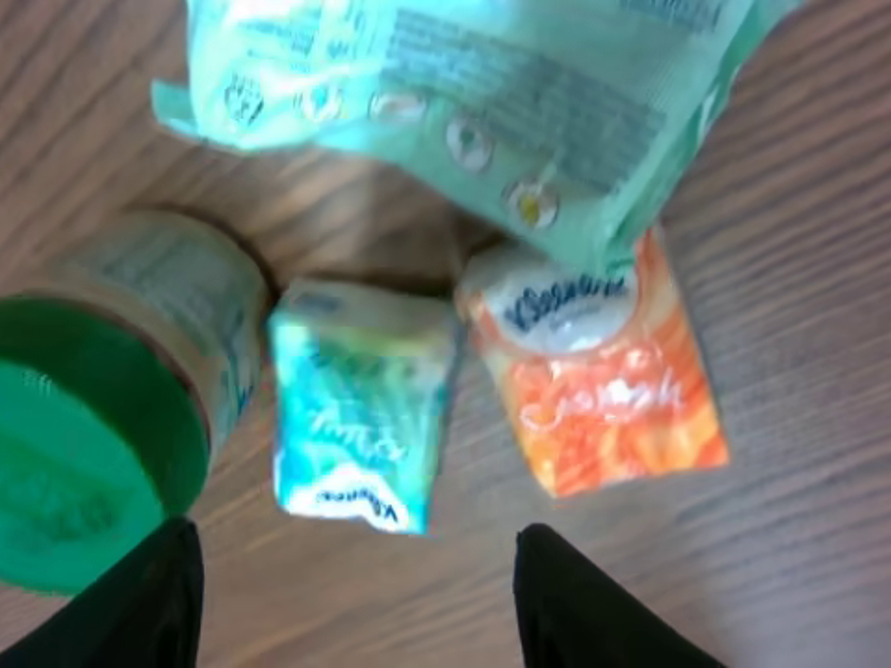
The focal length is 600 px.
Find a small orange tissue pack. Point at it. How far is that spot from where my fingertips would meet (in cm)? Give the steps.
Where the fingertips would meet: pixel (372, 552), depth ≈ 9.5 cm
Small orange tissue pack: pixel (602, 379), depth ≈ 14.9 cm
Forward = object depth − fingertip depth = 14.9 − 9.5 = 5.4 cm
Right of the fingertips ≈ 5.7 cm
Down from the fingertips ≈ -2.3 cm
Distance = √(forward² + right² + down²) = √(5.4² + 5.7² + (-2.3)²) = 8.2 cm
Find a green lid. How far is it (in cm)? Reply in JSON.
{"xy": [45, 446], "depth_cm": 11.5}
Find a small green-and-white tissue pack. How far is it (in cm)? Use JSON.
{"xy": [357, 418], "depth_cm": 16.4}
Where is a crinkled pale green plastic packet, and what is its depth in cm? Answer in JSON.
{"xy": [492, 93], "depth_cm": 12.5}
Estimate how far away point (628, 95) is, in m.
0.116
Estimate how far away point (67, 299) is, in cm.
12.4
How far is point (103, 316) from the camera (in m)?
0.124
